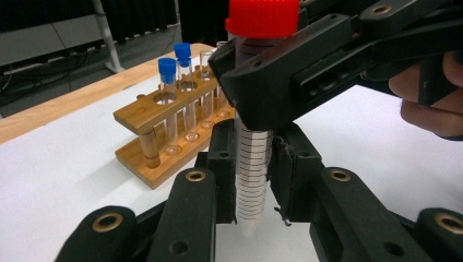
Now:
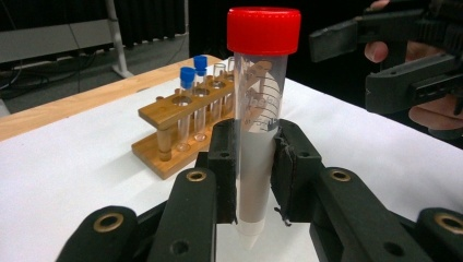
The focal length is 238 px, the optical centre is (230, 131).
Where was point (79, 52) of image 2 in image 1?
[69, 52]
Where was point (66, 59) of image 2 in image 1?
[57, 60]
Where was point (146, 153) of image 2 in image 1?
[132, 160]
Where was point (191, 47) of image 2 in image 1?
[184, 37]
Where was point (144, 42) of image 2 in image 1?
[136, 35]
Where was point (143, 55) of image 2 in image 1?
[136, 49]
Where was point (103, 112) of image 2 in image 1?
[84, 116]
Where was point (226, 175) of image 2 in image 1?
on the gripper
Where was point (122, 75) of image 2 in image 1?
[116, 72]
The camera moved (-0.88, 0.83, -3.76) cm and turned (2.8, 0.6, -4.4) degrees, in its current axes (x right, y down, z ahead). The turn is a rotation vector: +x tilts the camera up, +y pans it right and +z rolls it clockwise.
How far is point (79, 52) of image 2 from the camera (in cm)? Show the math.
Match in image 1: (69, 52)
Lens distortion: small
Without the rotation = (69, 52) rotated by (-2.8, -0.6, 4.4) degrees = (74, 52)
Shift in x = 74 − 79 = -5 px, too small to triangulate
Depth ≈ 189.7 cm
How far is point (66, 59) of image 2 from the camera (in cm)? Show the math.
Match in image 1: (57, 60)
Lens distortion: small
Without the rotation = (57, 60) rotated by (-2.8, -0.6, 4.4) degrees = (61, 59)
Shift in x = 61 − 66 = -5 px, too small to triangulate
Depth ≈ 188.7 cm
